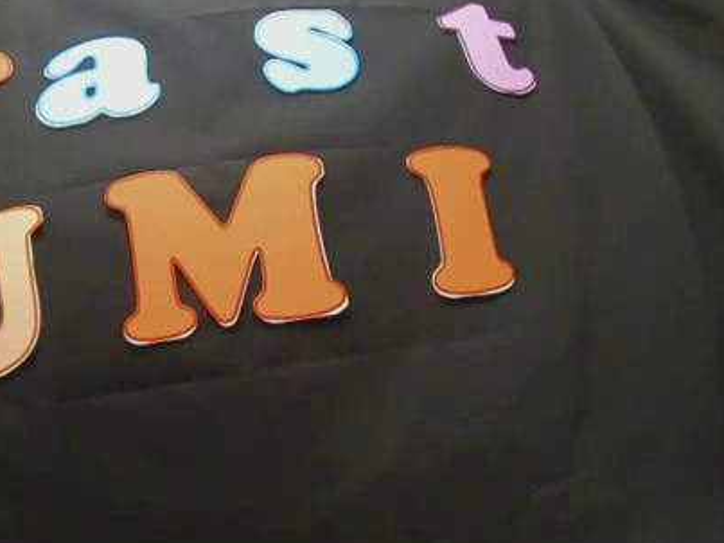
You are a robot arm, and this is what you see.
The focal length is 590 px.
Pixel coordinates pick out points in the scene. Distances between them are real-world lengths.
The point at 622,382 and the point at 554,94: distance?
73.4 centimetres.
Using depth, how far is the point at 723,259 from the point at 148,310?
120.9 centimetres.
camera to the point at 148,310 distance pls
97.4 centimetres.
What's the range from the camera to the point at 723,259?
116.3 centimetres.
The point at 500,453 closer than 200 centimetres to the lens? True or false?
True.
